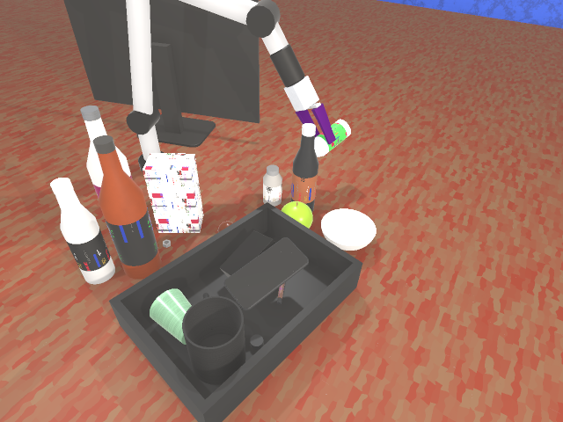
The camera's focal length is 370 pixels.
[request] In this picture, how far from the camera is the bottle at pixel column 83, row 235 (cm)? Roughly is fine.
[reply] 66 cm
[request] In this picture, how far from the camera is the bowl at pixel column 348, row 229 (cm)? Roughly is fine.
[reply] 88 cm
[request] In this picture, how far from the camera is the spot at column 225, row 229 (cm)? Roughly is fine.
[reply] 77 cm
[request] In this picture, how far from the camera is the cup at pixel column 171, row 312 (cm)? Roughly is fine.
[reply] 63 cm
